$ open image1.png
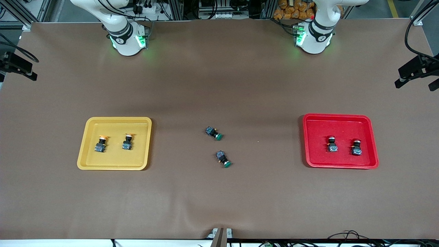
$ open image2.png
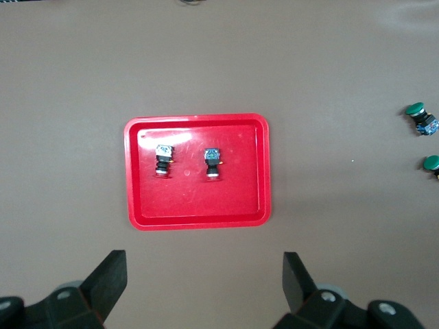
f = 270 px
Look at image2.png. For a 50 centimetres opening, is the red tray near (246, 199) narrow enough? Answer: yes
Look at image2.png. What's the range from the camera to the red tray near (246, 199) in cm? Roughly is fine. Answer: 65 centimetres
